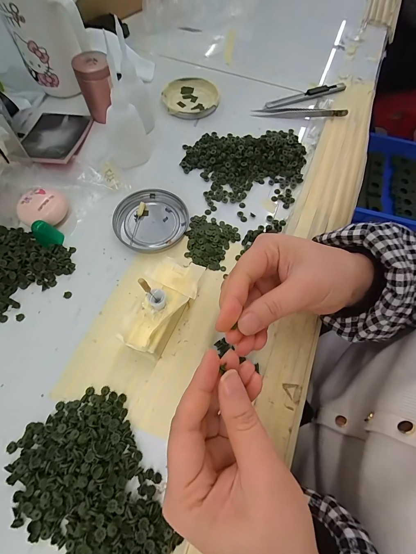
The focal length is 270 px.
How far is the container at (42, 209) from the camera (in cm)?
28.7
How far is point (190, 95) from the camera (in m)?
0.384
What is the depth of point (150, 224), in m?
0.292
